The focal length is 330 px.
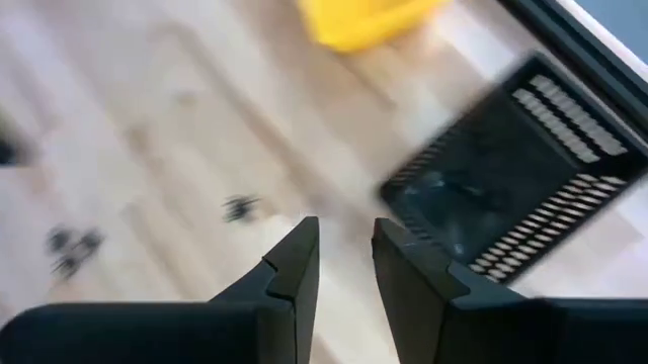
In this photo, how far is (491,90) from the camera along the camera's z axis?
0.235m

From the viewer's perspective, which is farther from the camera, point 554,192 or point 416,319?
point 554,192

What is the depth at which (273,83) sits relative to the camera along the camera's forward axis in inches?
12.61

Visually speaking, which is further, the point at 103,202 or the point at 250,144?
the point at 103,202

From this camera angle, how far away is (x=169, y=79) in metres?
0.341

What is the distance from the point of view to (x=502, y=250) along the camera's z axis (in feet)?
0.851

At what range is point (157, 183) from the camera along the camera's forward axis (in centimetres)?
33.8

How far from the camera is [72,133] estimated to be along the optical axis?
359 mm

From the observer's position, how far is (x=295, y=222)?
0.310m

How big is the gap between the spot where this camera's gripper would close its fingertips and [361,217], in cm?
19.2

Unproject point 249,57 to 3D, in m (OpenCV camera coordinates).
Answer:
(-0.072, -0.122, 0.326)

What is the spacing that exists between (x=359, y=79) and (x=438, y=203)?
0.436 feet

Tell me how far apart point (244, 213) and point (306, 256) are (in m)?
0.253

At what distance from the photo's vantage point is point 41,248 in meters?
0.360

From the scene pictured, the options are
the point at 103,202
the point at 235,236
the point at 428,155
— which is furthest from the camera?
the point at 103,202

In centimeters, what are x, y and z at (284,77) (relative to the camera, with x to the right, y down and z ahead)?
(-3.7, -10.0, 31.9)

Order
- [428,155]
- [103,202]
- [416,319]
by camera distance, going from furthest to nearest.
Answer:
[103,202] > [428,155] > [416,319]

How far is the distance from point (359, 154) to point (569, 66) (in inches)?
7.39

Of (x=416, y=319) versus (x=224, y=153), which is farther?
(x=224, y=153)

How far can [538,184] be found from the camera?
270 millimetres

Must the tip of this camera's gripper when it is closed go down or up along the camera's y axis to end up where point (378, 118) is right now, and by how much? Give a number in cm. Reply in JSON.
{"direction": "up", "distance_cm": 7.5}

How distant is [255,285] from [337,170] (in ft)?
0.802

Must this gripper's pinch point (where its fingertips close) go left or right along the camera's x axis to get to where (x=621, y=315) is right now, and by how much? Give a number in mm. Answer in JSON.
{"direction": "right", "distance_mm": 22}

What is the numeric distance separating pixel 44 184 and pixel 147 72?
173 mm

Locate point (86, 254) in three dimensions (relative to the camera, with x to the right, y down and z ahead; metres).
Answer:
(-0.251, 0.079, 0.349)

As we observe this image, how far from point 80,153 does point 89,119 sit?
0.124ft

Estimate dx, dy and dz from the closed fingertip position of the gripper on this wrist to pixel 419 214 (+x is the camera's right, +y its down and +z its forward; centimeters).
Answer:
(7.4, 1.2, 17.8)
